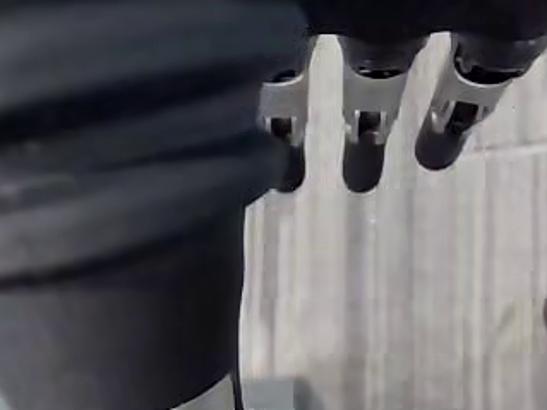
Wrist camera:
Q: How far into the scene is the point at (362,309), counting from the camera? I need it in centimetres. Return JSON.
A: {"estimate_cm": 56.8}
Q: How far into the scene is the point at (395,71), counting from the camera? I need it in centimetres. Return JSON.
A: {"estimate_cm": 13.5}
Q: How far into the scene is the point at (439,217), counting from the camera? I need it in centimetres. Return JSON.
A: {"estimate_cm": 56.1}
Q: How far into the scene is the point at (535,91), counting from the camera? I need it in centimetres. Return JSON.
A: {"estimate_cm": 55.9}
